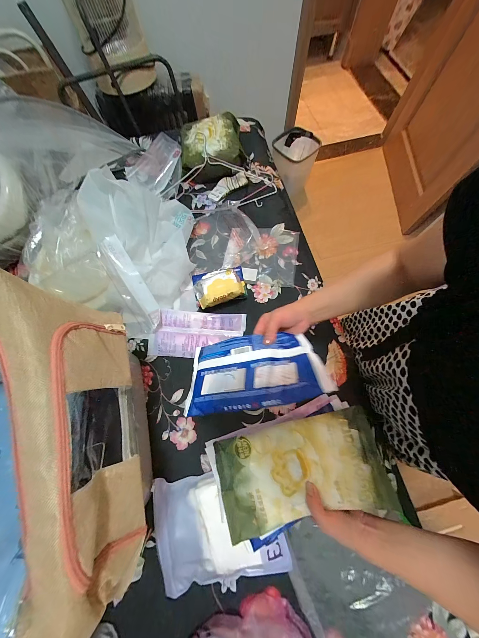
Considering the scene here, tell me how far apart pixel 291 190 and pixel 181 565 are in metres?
1.826

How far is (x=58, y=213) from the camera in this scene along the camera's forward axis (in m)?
0.658

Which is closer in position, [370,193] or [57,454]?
[57,454]

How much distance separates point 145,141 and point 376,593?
150.0 cm

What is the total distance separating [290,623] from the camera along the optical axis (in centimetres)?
42.3

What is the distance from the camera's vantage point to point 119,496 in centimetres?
28.1

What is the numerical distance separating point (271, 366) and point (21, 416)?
304mm

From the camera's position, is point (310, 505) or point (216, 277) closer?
point (310, 505)

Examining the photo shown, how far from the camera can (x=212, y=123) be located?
2.457 ft

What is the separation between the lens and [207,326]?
62.4 cm

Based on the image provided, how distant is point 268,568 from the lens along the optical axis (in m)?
0.444

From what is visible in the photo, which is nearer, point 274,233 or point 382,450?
point 382,450

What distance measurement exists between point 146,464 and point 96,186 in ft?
2.176

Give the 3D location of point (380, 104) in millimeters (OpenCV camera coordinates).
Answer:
(1176, -1792, 1822)

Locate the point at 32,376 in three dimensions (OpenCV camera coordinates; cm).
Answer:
(-21.3, 5.9, 22.5)

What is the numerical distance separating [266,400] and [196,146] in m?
0.847

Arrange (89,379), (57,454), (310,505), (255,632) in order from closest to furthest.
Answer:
(57,454) → (89,379) → (310,505) → (255,632)

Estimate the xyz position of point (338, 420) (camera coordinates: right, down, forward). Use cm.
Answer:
(15.7, 16.0, 34.4)

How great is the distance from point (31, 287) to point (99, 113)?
112.5 centimetres

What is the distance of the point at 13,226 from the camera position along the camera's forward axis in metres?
0.612

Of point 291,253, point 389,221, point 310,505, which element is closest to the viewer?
point 310,505

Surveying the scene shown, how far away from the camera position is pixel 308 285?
660mm

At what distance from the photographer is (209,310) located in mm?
633
